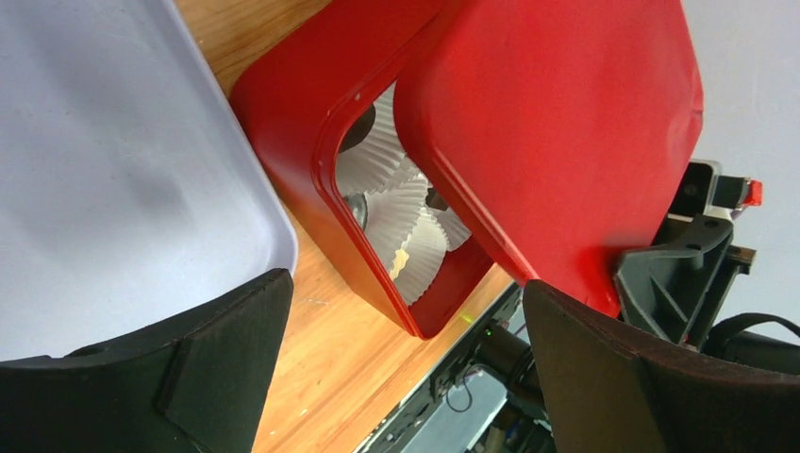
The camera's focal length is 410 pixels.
Gripper needs to go left or right to reach the lid at [557, 123]?
[A] right
[B] left
Answer:
[A]
Tell me how much farther the gripper must advance to line up with the cups at [396, 208].
[A] 4 cm
[B] 6 cm
Answer:
[B]
Forward distance along the approach axis, fingertips to the lid at [557, 123]?
[A] 3 cm
[B] 6 cm
Answer:
[B]
